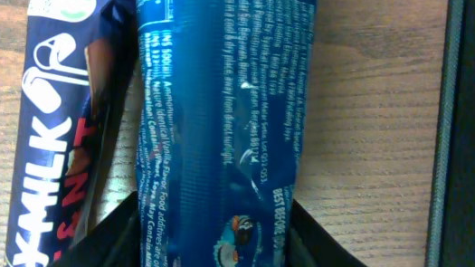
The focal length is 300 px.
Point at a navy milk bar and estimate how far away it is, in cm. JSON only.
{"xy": [64, 122], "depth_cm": 7.6}
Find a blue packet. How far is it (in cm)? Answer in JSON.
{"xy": [223, 104], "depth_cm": 6.3}
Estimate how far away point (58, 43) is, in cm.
7.5
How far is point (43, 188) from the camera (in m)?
0.077
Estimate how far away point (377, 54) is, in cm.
10.2
